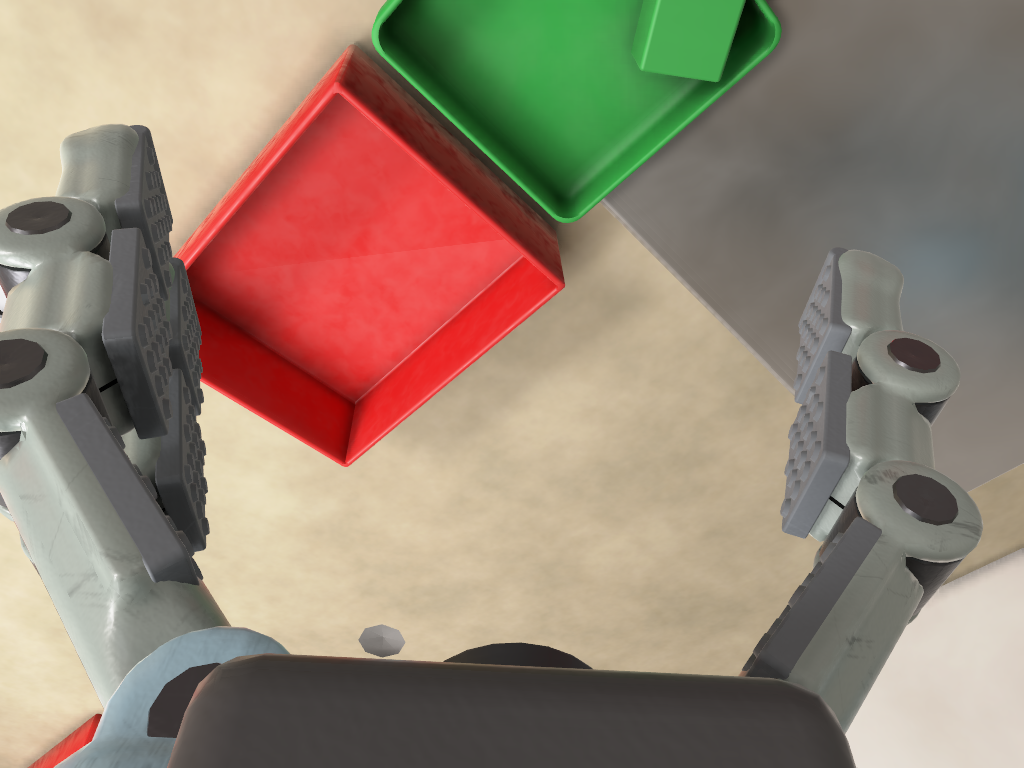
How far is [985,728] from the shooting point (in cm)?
192.9

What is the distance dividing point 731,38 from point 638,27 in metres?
0.042

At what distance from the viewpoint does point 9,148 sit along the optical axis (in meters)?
1.288

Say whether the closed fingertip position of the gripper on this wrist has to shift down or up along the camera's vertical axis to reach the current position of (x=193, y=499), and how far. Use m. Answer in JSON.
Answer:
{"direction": "down", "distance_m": 0.040}

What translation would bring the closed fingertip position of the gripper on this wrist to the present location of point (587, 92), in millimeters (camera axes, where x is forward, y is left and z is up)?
(218, -38, 115)

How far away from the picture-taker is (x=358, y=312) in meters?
1.513

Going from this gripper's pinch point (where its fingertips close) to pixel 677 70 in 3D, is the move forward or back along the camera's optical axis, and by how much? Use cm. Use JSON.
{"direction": "forward", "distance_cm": 18.7}

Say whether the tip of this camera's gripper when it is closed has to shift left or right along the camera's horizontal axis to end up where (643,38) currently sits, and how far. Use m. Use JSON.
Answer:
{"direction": "right", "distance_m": 0.058}

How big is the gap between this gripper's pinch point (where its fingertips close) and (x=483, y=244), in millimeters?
1307

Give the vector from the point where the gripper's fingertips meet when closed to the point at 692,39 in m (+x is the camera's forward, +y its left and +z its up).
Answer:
(0.179, -0.078, 0.123)

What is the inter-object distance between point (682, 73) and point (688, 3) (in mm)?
28

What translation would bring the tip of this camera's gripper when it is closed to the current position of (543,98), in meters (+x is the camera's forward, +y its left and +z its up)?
(0.219, -0.017, 0.113)

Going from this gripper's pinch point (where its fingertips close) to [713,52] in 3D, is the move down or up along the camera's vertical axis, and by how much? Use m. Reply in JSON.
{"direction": "up", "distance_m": 0.119}

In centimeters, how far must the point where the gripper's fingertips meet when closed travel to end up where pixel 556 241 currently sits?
126.5

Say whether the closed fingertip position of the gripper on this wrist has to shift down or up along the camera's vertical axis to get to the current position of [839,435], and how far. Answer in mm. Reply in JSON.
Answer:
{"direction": "down", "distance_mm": 30}

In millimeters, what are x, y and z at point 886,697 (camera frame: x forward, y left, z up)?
(2139, -1048, -877)

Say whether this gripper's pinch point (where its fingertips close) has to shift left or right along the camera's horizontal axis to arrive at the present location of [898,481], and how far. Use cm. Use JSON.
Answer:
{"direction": "right", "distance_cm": 5.1}

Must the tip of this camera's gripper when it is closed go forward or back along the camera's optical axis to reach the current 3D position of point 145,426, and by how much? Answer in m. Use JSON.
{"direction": "back", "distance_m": 0.046}

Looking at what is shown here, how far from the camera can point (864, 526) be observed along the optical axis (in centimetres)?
9.3

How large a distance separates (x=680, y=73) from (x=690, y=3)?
0.028 m
